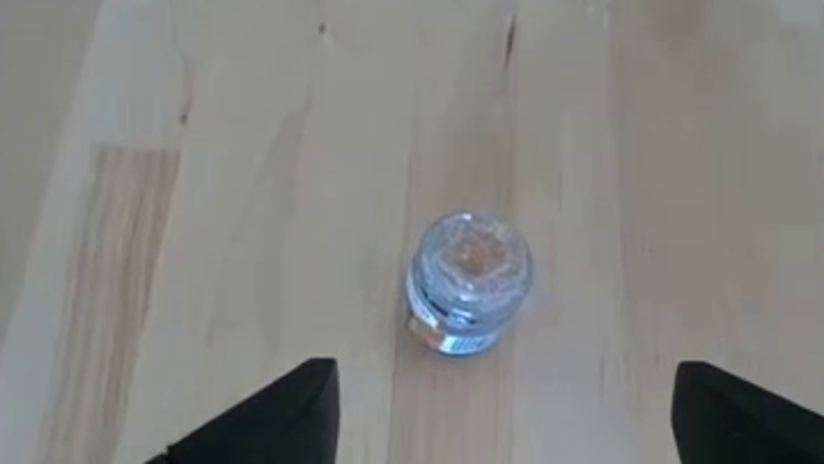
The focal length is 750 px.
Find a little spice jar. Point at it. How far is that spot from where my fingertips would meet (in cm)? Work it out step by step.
Where the fingertips would meet: at (515, 394), depth ≈ 10.9 cm
Little spice jar: at (471, 274), depth ≈ 24.4 cm
Forward = object depth − fingertip depth = 24.4 − 10.9 = 13.5 cm
Right of the fingertips ≈ -0.1 cm
Down from the fingertips ≈ -1.6 cm
Total distance = √(forward² + right² + down²) = √(13.5² + (-0.1)² + (-1.6)²) = 13.6 cm
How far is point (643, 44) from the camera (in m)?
0.366
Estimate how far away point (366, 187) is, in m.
0.313
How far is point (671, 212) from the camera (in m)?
0.331
